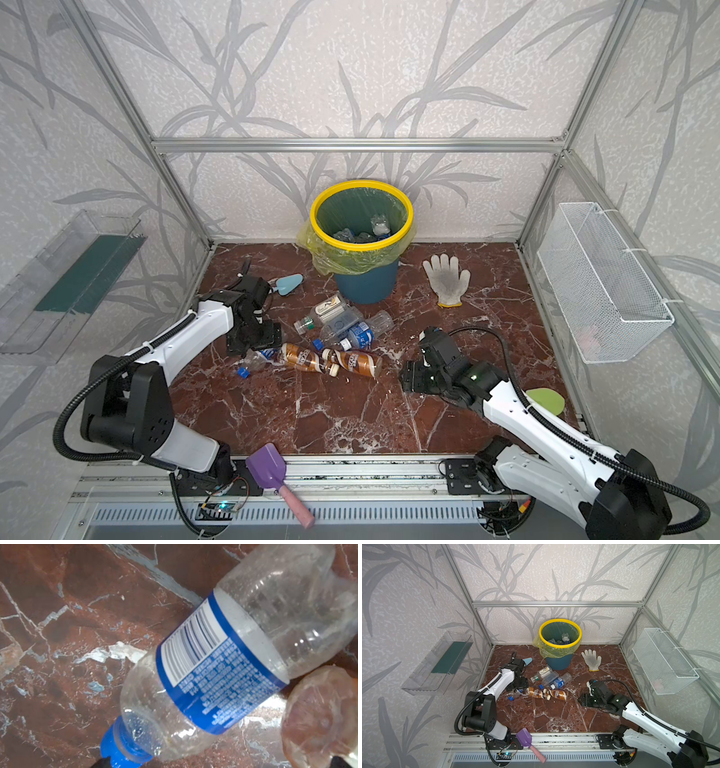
<question>the camera and point (20, 634) less than 8.4 cm apart?</question>
<answer>No.</answer>
<question>the camera and point (218, 545) less than 30 cm apart?</question>
<answer>Yes.</answer>
<question>the camera and the floor at (31, 555) less than 40 cm apart?</question>
<answer>Yes.</answer>
<question>the camera and point (261, 589) less than 10 cm apart?</question>
<answer>Yes.</answer>
<question>the camera and point (319, 566) less than 5.2 cm apart?</question>
<answer>No.</answer>
